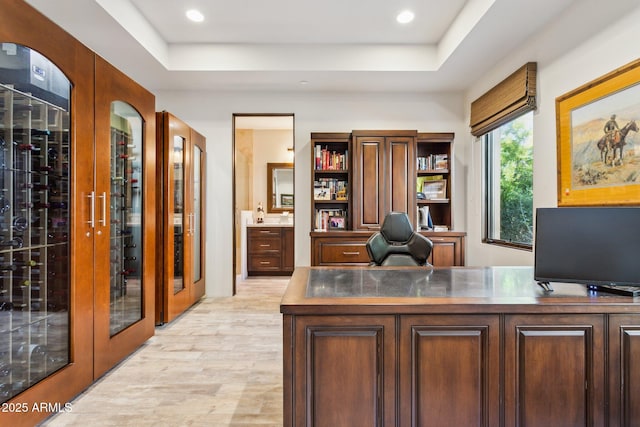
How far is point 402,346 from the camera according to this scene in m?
1.47

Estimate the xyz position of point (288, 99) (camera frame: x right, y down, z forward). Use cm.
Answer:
(-43, -154, 479)

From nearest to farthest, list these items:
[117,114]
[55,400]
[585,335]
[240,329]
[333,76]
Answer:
[585,335]
[55,400]
[117,114]
[240,329]
[333,76]

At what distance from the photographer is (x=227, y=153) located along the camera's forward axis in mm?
4828

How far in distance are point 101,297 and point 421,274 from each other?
211cm

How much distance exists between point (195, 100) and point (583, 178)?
14.5ft

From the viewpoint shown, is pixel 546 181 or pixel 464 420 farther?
pixel 546 181

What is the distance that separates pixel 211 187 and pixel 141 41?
1.93 meters

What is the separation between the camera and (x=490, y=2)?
2.78m

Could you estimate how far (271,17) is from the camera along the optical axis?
349 cm

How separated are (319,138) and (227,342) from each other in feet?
8.70

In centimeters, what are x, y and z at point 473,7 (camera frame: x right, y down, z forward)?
(133, -179, 308)

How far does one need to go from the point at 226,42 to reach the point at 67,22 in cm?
151

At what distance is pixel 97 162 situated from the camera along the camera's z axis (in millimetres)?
2348

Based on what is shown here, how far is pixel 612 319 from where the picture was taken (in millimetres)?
1463

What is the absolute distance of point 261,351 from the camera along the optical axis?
9.62 feet

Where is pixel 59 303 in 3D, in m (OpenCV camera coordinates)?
(-1.53, 0.53, 2.08)

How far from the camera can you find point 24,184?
1.90 m

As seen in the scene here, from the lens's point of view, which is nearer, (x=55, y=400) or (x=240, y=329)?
(x=55, y=400)

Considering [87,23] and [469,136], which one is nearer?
[87,23]

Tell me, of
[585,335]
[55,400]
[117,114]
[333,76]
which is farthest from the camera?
[333,76]

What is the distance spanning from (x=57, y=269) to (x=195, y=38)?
9.61 feet

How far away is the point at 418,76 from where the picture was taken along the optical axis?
13.9ft
